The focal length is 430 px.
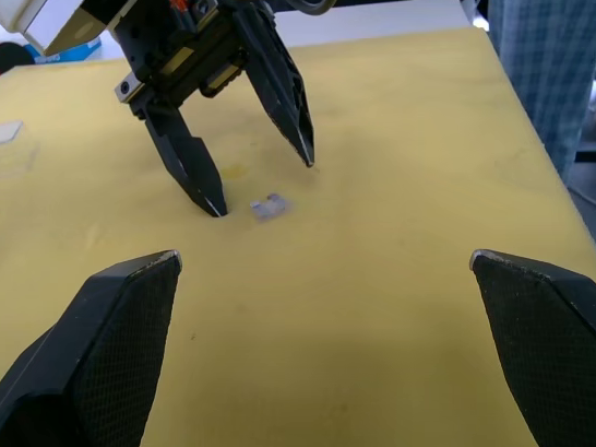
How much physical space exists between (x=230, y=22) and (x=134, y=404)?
0.593 feet

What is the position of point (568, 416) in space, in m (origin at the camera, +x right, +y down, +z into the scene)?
(0.043, 0.031, 0.070)

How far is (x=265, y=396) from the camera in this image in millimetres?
132

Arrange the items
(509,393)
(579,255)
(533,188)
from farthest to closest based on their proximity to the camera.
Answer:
(533,188) → (579,255) → (509,393)

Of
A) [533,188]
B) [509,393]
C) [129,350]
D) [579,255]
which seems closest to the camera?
[129,350]

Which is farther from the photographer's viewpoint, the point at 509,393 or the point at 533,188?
the point at 533,188

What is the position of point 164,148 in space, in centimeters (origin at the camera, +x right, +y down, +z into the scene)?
(-6.8, -3.8, 22.0)

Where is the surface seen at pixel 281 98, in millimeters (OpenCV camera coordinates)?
(-7, -56, 196)

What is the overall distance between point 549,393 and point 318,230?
0.131 meters

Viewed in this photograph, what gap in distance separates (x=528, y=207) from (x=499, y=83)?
0.150m

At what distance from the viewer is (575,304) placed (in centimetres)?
7.1

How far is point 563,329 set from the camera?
7.1 cm

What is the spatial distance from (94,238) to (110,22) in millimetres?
102

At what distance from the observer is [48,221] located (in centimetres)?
23.8

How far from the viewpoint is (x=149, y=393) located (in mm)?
81

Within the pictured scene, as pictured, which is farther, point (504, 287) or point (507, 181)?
point (507, 181)

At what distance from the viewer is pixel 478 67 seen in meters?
0.339

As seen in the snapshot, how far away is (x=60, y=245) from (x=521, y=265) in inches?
8.29

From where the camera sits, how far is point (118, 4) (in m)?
0.184

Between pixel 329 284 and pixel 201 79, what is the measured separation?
13.4 centimetres

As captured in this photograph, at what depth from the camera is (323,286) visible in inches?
6.65

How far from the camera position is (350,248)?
0.186m

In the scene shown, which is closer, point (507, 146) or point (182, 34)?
point (182, 34)
